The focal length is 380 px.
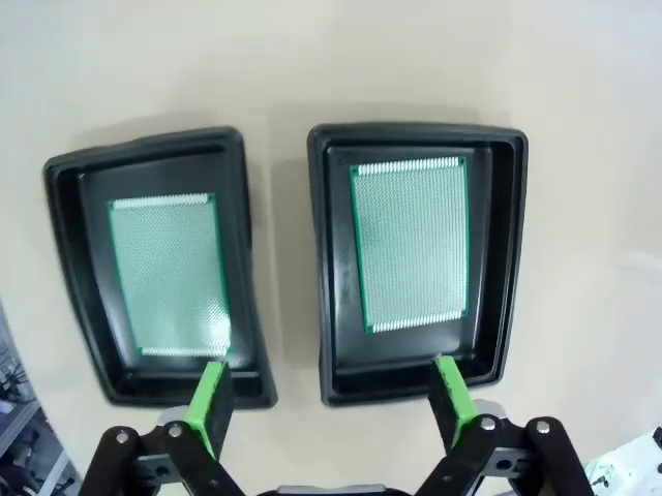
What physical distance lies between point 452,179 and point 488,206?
0.03m

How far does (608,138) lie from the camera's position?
24.0 cm

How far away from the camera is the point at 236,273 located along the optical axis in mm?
245

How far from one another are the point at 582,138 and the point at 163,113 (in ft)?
1.01

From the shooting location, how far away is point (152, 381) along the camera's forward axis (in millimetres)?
259

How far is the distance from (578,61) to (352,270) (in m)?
0.24

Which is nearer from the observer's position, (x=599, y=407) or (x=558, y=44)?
(x=558, y=44)

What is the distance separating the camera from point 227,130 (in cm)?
19.1

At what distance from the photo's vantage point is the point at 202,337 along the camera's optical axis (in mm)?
259

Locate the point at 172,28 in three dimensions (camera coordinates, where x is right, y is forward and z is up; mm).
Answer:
(-103, 195, 145)

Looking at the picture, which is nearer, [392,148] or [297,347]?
[392,148]

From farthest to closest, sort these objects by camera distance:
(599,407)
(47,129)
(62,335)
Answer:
(599,407), (62,335), (47,129)

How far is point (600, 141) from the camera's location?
240 millimetres

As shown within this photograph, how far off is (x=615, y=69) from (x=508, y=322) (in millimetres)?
238

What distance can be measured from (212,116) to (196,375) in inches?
7.52

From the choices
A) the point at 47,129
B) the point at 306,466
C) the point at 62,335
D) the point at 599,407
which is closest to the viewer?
the point at 47,129

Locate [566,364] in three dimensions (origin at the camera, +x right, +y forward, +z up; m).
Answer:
(0.229, 0.302, -0.109)

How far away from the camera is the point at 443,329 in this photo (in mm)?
274

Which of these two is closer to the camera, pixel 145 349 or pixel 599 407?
pixel 145 349

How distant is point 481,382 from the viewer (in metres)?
0.26

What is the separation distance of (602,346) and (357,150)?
1.037 ft

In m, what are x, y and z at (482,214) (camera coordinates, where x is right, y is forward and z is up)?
(0.107, 0.249, 0.027)

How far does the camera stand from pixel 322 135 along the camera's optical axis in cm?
20.0
